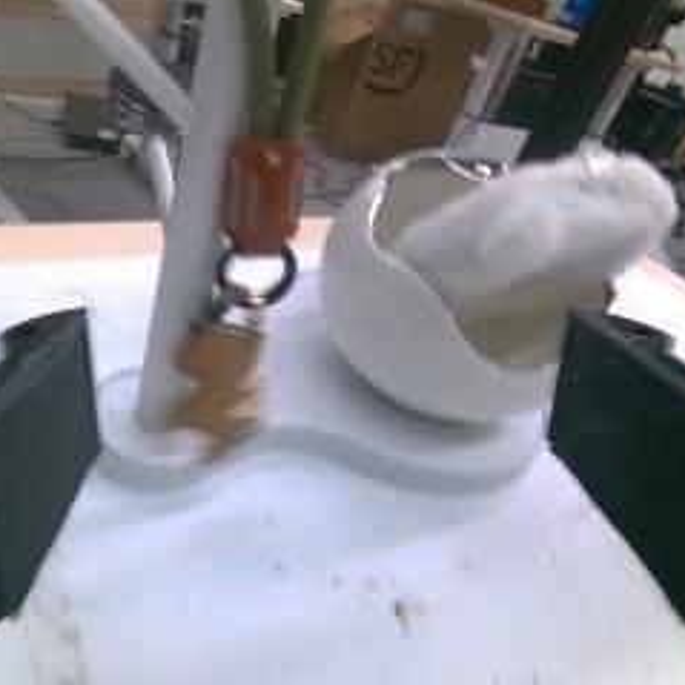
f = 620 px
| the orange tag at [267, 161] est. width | 0.8 inches |
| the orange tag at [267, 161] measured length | 1.3 inches |
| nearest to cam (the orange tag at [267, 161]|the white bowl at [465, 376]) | the orange tag |
